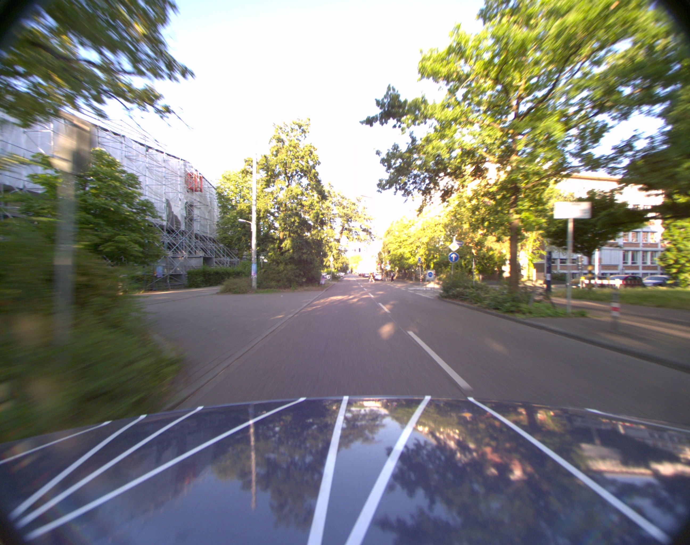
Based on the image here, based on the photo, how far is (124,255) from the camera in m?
16.4

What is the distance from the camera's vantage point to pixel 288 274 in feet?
64.0

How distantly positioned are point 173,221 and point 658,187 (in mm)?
36452

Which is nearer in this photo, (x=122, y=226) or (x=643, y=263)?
(x=122, y=226)

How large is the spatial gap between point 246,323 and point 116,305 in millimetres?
3246

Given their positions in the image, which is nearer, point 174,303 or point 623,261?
point 174,303

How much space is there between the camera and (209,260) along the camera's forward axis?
97.6 feet

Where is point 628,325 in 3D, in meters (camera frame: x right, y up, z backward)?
(8.01, -1.42, -6.87)

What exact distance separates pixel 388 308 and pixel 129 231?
18.2 m

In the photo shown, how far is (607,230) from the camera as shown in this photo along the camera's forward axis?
10873 mm

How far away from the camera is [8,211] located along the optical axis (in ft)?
7.71

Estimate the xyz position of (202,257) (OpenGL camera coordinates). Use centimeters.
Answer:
(-1626, 196, -2734)

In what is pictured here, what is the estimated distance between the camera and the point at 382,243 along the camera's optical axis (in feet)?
173

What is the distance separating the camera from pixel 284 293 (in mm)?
17938

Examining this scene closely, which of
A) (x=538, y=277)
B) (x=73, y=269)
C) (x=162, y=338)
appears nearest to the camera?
(x=73, y=269)

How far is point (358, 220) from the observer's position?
48.3m

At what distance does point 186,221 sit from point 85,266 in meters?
37.1

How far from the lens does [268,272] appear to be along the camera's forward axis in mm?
19007

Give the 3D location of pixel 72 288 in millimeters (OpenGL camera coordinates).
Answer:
(-4728, -226, -4182)

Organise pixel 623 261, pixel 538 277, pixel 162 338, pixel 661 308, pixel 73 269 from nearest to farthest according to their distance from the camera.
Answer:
pixel 73 269
pixel 162 338
pixel 661 308
pixel 538 277
pixel 623 261

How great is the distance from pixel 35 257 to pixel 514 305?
477 inches

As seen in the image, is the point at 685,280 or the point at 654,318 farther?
the point at 685,280

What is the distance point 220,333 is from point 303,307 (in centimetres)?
518
